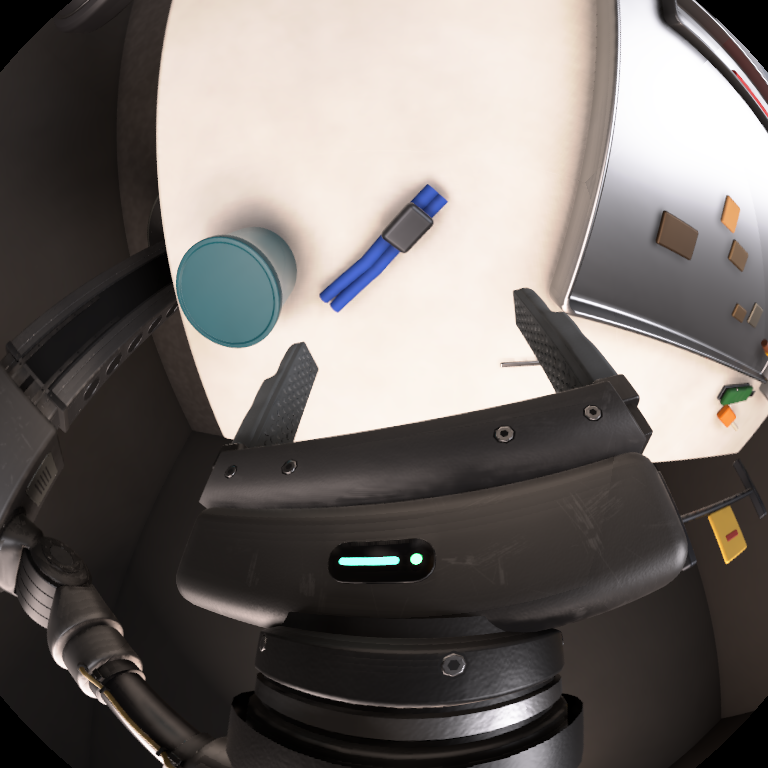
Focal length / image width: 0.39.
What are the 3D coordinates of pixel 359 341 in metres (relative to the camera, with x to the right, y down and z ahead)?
(-0.033, -0.057, 0.396)

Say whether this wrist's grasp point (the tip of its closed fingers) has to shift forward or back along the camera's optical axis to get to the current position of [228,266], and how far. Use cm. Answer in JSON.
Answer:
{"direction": "forward", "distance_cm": 9.7}

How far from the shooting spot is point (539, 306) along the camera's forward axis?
11.2cm

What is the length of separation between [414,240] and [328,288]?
0.379 ft

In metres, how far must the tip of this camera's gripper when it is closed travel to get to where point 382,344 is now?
0.249

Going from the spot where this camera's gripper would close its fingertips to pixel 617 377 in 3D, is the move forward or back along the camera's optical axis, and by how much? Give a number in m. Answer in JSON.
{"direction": "back", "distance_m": 0.081}

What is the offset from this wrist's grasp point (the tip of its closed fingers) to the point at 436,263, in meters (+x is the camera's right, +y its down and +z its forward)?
(0.048, -0.112, 0.172)

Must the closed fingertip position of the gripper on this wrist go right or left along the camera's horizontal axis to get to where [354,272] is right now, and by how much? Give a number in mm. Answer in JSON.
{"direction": "left", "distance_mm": 46}

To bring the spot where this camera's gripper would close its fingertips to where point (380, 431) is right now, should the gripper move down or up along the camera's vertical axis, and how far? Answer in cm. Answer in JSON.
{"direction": "down", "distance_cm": 3.8}

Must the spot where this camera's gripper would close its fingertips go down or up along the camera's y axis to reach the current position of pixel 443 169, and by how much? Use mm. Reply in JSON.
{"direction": "up", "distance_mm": 196}

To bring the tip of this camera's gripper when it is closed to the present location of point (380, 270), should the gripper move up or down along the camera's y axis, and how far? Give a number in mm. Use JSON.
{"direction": "up", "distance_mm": 99}

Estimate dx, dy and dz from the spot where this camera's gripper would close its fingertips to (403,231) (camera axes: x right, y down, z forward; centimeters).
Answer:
(0.7, -12.6, 12.4)

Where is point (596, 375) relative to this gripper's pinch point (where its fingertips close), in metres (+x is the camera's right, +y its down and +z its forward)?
(0.051, 0.025, -0.076)

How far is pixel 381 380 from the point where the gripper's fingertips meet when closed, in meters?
0.289

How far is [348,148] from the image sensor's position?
240 mm

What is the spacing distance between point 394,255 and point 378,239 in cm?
2.5

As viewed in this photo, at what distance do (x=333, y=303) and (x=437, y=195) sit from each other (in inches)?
6.73

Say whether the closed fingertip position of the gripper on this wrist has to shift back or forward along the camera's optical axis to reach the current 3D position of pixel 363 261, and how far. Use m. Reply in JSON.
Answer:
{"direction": "forward", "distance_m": 0.159}

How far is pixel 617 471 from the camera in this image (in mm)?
41

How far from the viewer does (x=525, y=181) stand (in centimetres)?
24.7
